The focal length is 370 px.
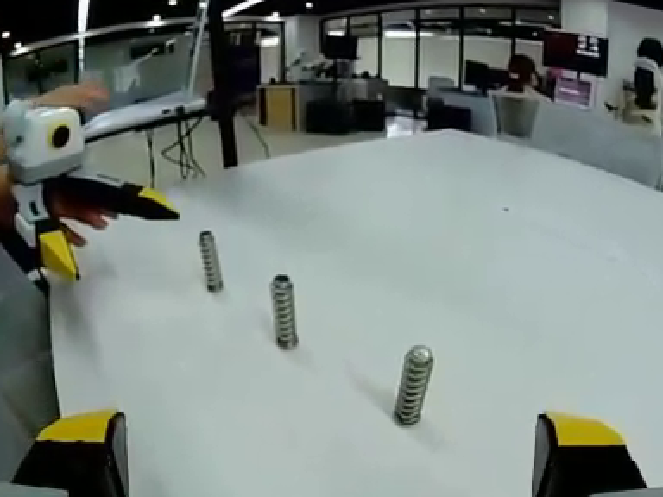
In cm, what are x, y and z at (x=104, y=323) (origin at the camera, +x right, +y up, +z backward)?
(-21.1, -6.9, -28.9)

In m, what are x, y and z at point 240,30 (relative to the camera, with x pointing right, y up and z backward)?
(-1.463, 3.644, -5.163)

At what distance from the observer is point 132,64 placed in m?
4.62

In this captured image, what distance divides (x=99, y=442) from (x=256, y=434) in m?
0.16

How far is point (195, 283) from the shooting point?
351 millimetres

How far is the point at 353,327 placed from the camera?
290 mm

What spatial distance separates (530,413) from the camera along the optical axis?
199mm

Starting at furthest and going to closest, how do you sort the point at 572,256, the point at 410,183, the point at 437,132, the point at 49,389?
1. the point at 437,132
2. the point at 410,183
3. the point at 572,256
4. the point at 49,389

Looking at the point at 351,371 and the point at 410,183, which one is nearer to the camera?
the point at 351,371

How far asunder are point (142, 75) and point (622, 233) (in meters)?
6.00

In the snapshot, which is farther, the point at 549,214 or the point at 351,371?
the point at 549,214

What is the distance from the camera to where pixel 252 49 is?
518.3 cm

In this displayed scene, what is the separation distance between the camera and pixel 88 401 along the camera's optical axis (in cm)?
20.6

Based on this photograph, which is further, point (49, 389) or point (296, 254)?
point (296, 254)

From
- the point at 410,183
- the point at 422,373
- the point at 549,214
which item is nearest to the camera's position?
the point at 422,373

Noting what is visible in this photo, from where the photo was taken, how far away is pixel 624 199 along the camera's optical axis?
62.5cm

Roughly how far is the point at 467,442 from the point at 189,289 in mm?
283

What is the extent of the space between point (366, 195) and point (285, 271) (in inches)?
10.13

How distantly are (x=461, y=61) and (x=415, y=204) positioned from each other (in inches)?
216.96

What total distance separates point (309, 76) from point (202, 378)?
5729 mm

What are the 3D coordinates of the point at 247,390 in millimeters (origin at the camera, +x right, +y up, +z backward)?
(-56, -96, -229)

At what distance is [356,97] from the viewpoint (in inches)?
203.09

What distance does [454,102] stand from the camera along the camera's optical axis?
14.373 feet
